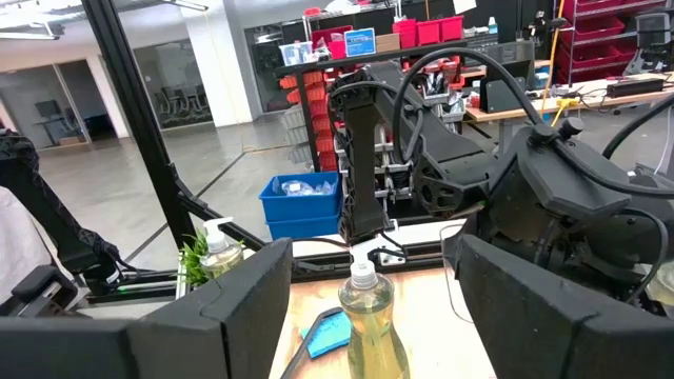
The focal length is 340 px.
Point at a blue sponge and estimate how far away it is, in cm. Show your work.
Location: (331, 336)
Edges: (322, 321), (333, 348)
Span in pixels = √((333 − 322)² + (348 − 321)²) = 29 px
Real span ≈ 5.1 cm
Depth = focal length × real span ÷ span in pixels = 340 × 5.1 ÷ 29 = 59.8 cm
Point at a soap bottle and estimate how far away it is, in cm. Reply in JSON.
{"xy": [377, 357], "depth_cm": 37.4}
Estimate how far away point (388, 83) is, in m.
0.41
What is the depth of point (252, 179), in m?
3.81
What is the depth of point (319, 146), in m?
2.69
